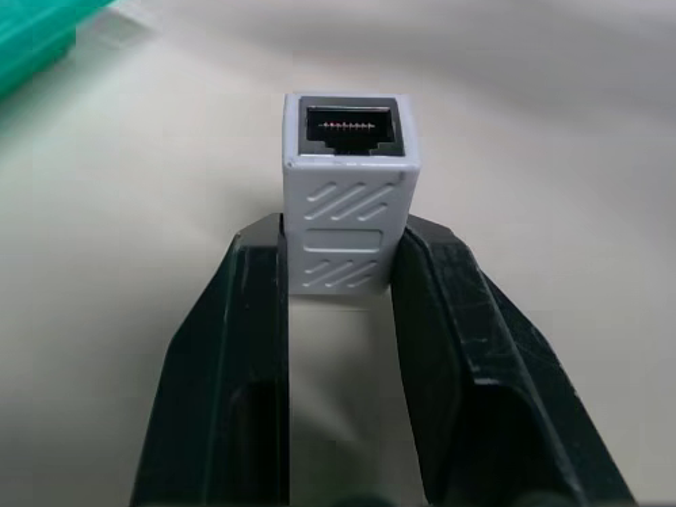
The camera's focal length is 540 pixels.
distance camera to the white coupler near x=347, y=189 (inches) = 3.2
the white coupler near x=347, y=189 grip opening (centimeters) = 2.0
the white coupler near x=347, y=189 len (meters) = 0.036
